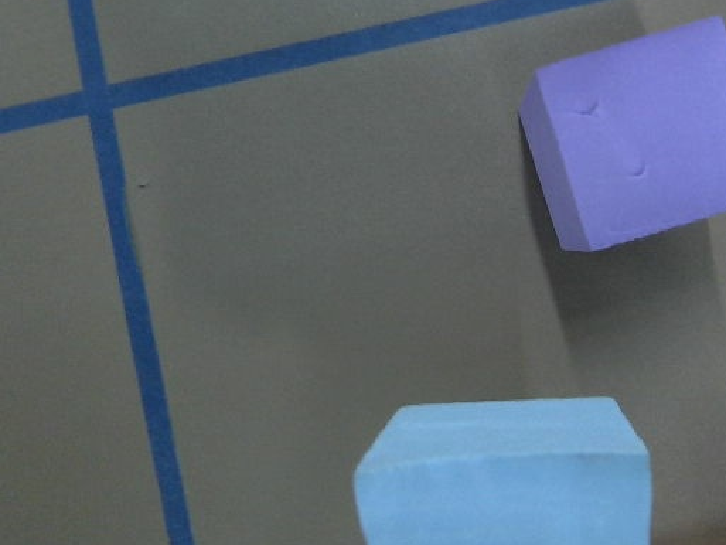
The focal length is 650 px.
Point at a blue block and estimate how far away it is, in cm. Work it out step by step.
Position in the image: (545, 477)
Opposite edges: (355, 478), (650, 478)
Apparent size = 650 - 355 = 295 px
Real size ~ 5.7 cm
Depth = focal length * real size / apparent size = 650 * 5.7 / 295 = 12.6 cm
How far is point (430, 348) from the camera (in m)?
0.26
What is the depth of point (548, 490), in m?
0.13
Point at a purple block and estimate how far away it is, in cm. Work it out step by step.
Position in the image: (643, 135)
Opposite edges: (616, 45), (672, 227)
Apparent size = sqrt((672 - 616)**2 + (227 - 45)**2) = 190 px
Real size ~ 5.7 cm
Depth = focal length * real size / apparent size = 650 * 5.7 / 190 = 19.5 cm
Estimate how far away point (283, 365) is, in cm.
25.5
